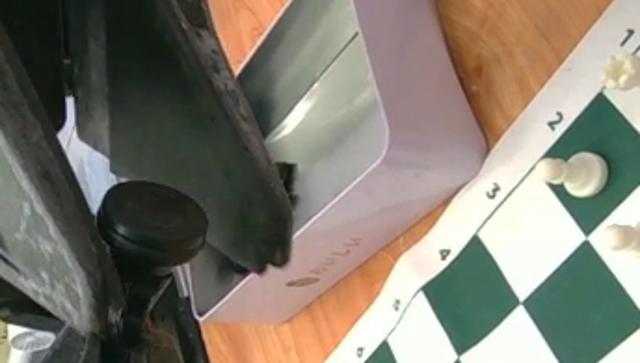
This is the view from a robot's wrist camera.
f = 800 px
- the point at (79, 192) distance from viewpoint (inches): 4.8
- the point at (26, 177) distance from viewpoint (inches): 4.6
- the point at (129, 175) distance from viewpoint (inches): 6.7
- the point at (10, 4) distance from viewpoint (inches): 6.6
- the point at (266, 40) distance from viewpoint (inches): 16.8
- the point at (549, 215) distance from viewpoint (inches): 12.6
